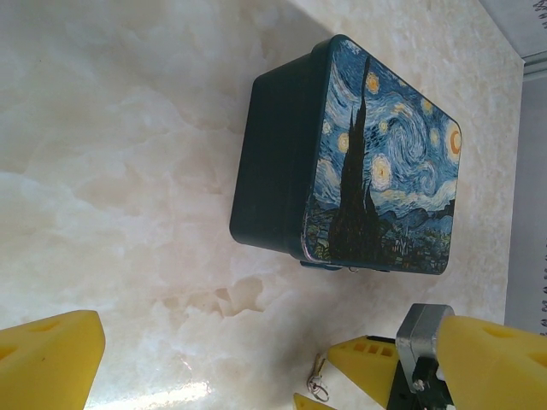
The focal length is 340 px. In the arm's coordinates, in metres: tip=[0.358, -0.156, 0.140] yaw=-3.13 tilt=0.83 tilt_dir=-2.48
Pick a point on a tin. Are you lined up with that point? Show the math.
Tin: at (376, 162)
Going straight down, the gripper lands at: (124, 269)
Offset right in the picture ≈ 0.125 m
Offset up in the picture ≈ 0.065 m
Picture right, in the arm's axes = (cos(yaw), sin(yaw)) = (cos(-3.13), sin(-3.13)) = (-1.000, -0.012)
Picture up, in the arm's axes = (-sin(yaw), cos(yaw)) = (0.012, -1.000)
Move = offset right * picture right + offset up * picture up = 0.125 * (-1.000, -0.012) + 0.065 * (0.012, -1.000) = (-0.124, -0.067) m
Target = tip + move = (0.358, -0.156) + (-0.124, -0.067) = (0.234, -0.223) m
Distance to move = sqrt((-0.124)^2 + (-0.067)^2) = 0.141 m
Lined up (within 0.02 m)? 0.141 >= 0.02, so no
